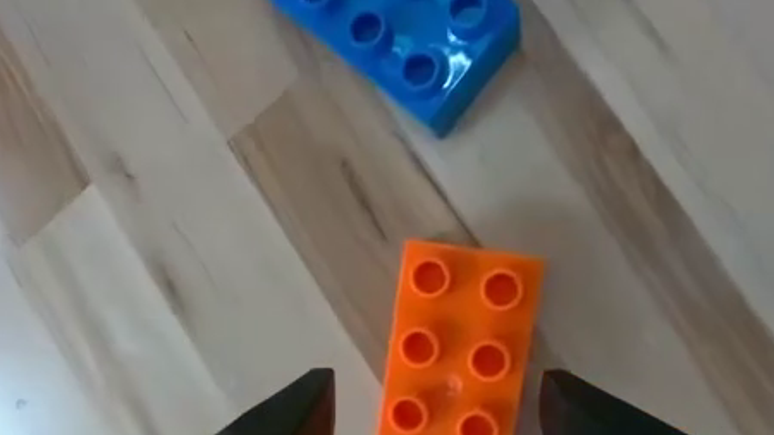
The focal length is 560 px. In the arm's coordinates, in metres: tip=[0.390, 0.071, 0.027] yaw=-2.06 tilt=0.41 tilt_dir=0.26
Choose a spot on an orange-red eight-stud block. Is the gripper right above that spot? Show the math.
Orange-red eight-stud block: at (456, 385)
Spot straight below the gripper: (461, 383)
Error right in the image ≈ -0.001 m
Error up in the image ≈ 0.000 m
Image right, in the arm's axes = (cos(yaw), sin(yaw)) = (cos(-2.06), sin(-2.06)) = (-0.470, -0.883)
Image up, in the arm's axes = (-sin(yaw), cos(yaw)) = (0.883, -0.470)
Move = error right × image right + error up × image up = -0.001 × (-0.470, -0.883) + 0.000 × (0.883, -0.470) = (0.000, 0.001) m
Target = tip + move = (0.390, 0.071) + (0.000, 0.001) = (0.390, 0.072) m
Length of the move = √(0.000² + 0.001²) = 0.001 m
Lined up (within 0.02 m)? 0.001 < 0.02, so yes
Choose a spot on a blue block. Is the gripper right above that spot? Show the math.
Blue block: at (396, 26)
Spot straight below the gripper: (461, 383)
Error right in the image ≈ -0.015 m
Error up in the image ≈ 0.081 m
Image right, in the arm's axes = (cos(yaw), sin(yaw)) = (cos(-2.06), sin(-2.06)) = (-0.470, -0.883)
Image up, in the arm's axes = (-sin(yaw), cos(yaw)) = (0.883, -0.470)
Move = error right × image right + error up × image up = -0.015 × (-0.470, -0.883) + 0.081 × (0.883, -0.470) = (0.079, -0.025) m
Target = tip + move = (0.390, 0.071) + (0.079, -0.025) = (0.469, 0.046) m
Length of the move = √(0.079² + (-0.025)²) = 0.083 m
Lined up (within 0.02 m)? 0.083 ≥ 0.02, so no
